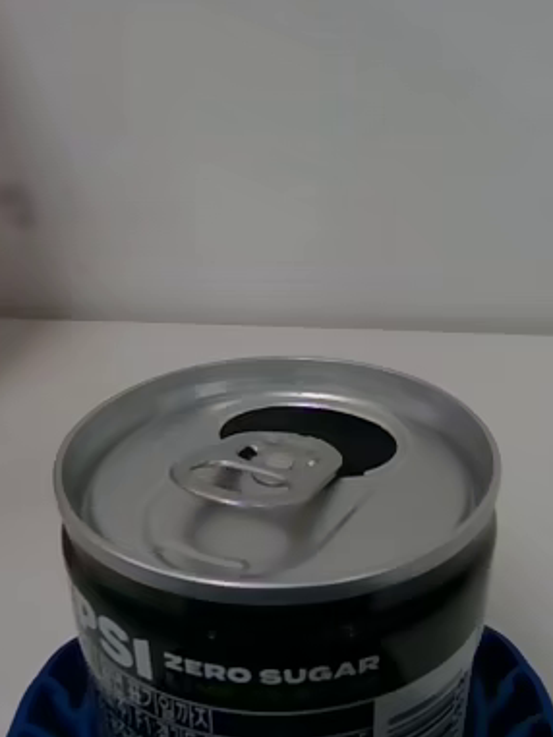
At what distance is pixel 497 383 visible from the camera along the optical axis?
26.8 cm

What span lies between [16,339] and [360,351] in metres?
0.139

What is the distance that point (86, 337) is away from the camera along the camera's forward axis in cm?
30.7

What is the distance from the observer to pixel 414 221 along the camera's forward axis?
0.278 metres

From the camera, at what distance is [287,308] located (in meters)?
0.306

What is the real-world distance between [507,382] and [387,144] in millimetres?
93

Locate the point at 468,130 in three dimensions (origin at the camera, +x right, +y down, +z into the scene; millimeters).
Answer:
(65, -80, 257)

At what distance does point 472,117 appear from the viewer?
254 mm

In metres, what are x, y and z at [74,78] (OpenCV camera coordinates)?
(-0.069, -0.099, 0.262)

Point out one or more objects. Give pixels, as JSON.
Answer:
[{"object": "can", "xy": [283, 538]}]

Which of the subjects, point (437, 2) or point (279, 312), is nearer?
point (437, 2)

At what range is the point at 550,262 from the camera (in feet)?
0.924

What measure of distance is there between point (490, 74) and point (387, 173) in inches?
1.81

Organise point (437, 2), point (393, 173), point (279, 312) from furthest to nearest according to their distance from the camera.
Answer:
point (279, 312)
point (393, 173)
point (437, 2)

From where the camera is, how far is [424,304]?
0.978 ft

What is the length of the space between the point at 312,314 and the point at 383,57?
101 mm

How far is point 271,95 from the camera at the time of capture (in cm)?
25.8

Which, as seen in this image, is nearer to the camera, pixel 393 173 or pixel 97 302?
pixel 393 173
